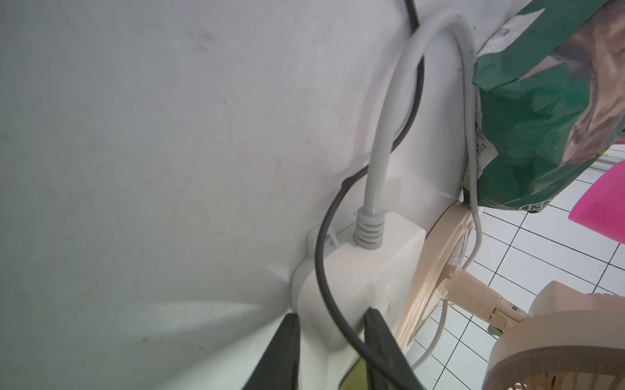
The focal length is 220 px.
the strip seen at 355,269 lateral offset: right: 15 millimetres
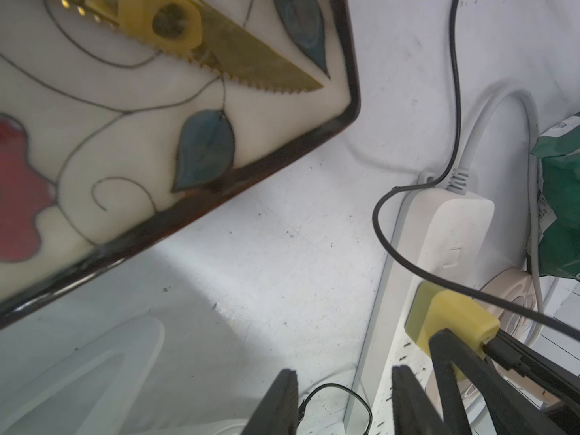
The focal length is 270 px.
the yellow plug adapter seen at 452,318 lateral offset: right: 78 millimetres
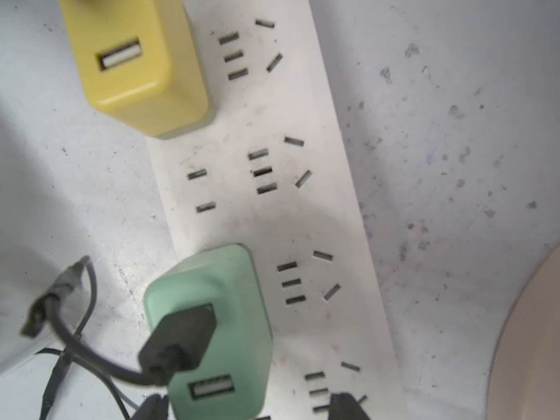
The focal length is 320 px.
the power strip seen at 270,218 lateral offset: right: 6 millimetres
